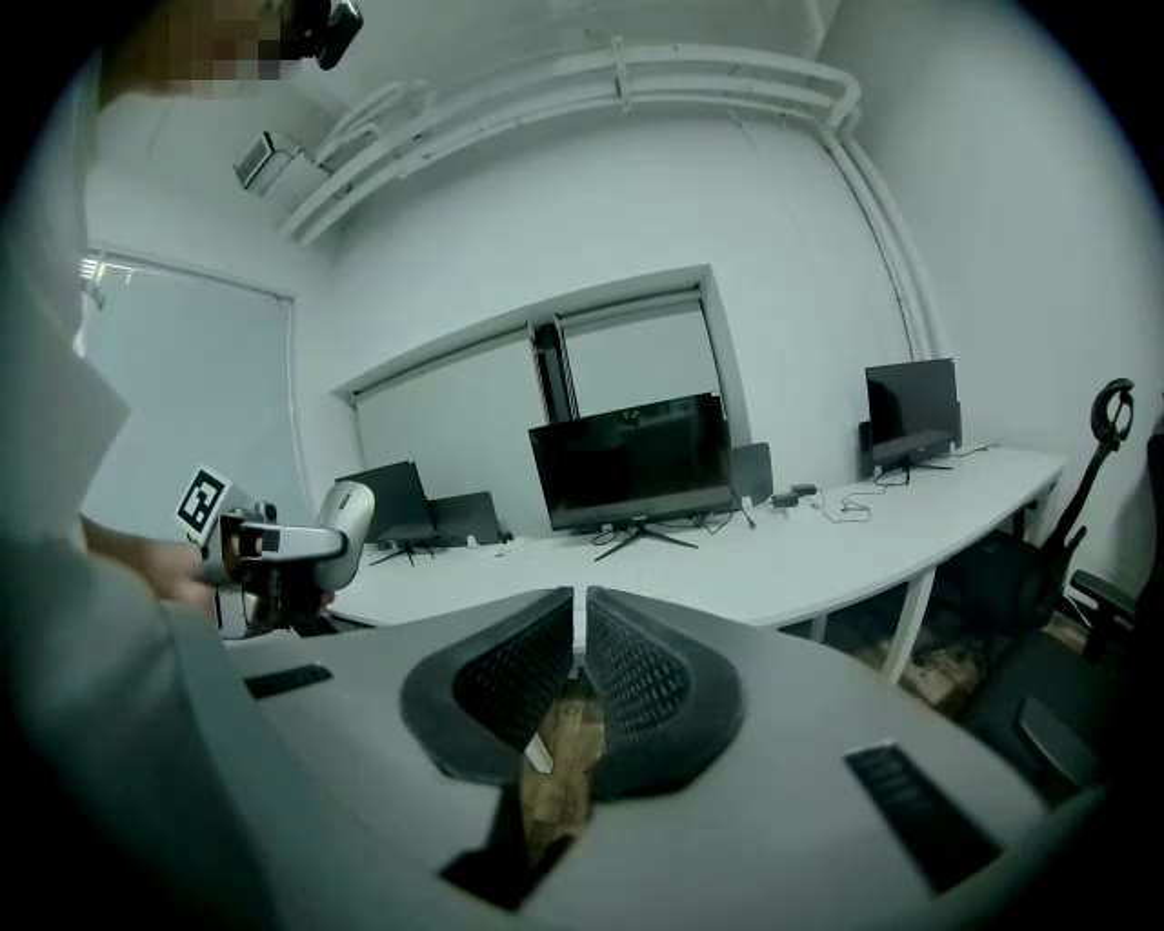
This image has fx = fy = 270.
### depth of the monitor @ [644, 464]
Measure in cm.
Estimated at 84.2 cm.

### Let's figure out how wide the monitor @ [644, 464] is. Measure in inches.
Something like 14.5 in.

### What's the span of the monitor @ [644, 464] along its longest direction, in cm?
around 59.7 cm

